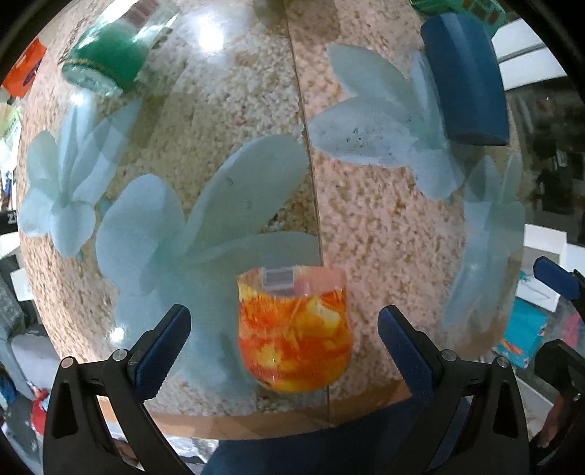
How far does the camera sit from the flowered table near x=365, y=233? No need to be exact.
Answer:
6 inches
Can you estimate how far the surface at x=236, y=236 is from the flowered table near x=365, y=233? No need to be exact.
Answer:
4 inches
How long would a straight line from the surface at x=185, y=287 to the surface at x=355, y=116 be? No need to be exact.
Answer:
7 inches
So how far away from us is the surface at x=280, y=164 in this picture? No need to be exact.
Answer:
5 inches
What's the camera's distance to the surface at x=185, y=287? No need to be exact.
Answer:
6 inches
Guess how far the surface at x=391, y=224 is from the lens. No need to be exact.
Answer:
6 inches
